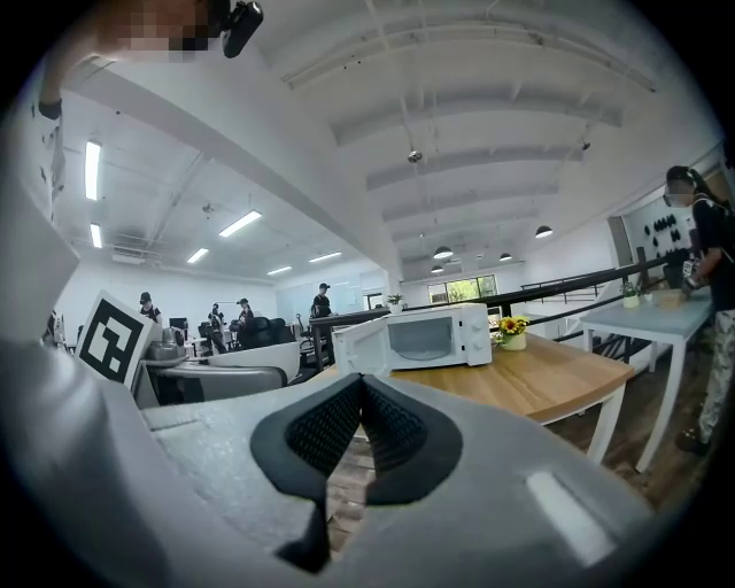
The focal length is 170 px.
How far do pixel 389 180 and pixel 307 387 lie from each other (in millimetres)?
3928

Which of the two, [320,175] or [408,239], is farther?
[408,239]

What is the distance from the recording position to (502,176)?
2.966 m

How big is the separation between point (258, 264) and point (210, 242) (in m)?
1.793

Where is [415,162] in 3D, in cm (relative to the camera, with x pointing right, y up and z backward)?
(64.7, 169.4, -193.9)

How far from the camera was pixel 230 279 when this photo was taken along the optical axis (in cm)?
471.8

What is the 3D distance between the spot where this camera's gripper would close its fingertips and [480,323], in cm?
67.4

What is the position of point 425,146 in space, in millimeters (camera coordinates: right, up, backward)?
(1043, 2536, -2438)

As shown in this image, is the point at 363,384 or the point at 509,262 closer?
the point at 363,384

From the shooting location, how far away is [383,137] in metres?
2.238

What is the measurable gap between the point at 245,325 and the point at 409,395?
81.21 inches

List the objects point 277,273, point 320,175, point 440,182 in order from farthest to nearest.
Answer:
1. point 277,273
2. point 440,182
3. point 320,175

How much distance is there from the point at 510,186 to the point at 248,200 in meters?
6.018

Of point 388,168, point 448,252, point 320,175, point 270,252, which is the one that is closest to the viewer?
point 320,175

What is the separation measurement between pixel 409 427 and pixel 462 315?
2.295 feet

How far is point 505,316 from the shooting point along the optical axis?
1028 mm

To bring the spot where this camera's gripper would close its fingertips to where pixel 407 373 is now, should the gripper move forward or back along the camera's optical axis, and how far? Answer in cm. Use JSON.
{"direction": "forward", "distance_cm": 57.8}

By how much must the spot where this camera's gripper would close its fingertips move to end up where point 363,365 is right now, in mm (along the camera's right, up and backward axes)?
(-1, -180, -408)

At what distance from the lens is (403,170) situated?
3.092 metres

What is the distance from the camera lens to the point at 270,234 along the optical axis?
13.256ft

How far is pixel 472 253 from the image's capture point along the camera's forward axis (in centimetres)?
549.3

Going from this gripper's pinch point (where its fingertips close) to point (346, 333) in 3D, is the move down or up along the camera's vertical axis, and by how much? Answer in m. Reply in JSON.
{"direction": "down", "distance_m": 0.058}

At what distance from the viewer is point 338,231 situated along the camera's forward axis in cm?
236.3

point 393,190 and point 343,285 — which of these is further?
point 343,285

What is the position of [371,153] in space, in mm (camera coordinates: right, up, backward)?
(95, 2397, -2559)

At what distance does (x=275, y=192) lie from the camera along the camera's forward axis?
133.8cm

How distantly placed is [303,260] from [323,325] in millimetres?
4622
